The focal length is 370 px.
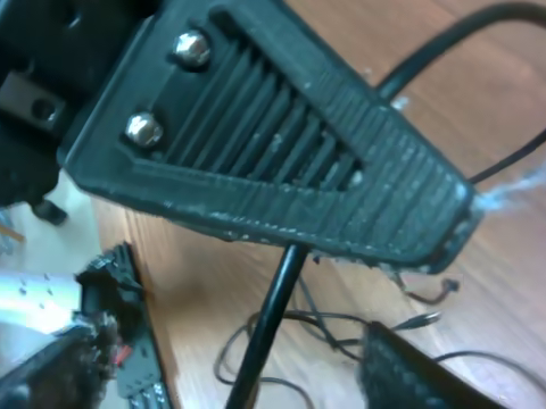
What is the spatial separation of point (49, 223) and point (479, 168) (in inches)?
82.00

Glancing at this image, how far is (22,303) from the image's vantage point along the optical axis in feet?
1.25

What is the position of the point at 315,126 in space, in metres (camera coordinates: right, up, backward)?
(0.008, 0.014, -0.069)

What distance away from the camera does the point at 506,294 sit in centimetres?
48.6

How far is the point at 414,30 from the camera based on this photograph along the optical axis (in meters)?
0.74

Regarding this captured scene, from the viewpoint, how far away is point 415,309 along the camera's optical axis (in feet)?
1.65

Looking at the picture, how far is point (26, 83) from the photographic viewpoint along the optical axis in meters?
0.09

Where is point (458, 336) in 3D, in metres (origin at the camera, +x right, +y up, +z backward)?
(0.229, -0.164, -0.476)

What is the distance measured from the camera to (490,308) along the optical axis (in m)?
0.48

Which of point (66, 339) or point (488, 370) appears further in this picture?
point (488, 370)

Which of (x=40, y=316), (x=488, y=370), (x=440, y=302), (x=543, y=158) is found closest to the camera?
(x=40, y=316)

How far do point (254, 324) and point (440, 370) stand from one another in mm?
501

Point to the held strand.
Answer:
(267, 312)

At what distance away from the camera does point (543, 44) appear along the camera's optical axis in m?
0.61

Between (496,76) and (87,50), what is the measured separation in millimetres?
717

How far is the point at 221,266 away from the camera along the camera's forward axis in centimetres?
60.2

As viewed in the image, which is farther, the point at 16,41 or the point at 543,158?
the point at 543,158

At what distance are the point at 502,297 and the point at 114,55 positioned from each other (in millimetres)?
536
